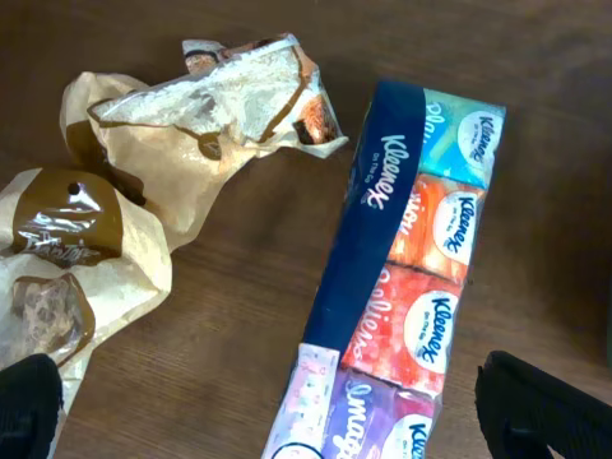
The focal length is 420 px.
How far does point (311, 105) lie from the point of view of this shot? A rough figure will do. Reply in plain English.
From the lens, point (311, 105) is about 9 in away.
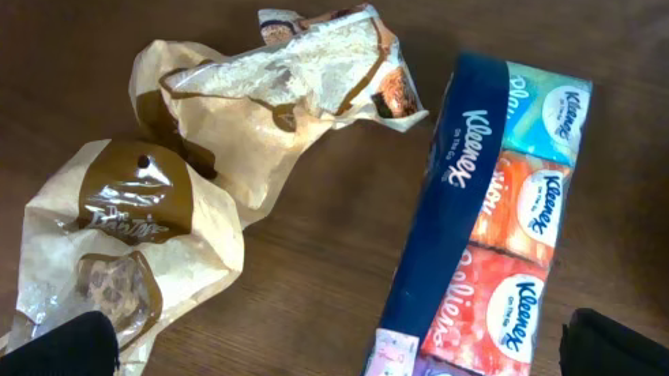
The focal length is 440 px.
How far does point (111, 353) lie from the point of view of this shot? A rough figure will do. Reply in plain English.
From the lens, point (111, 353) is about 4 in away.
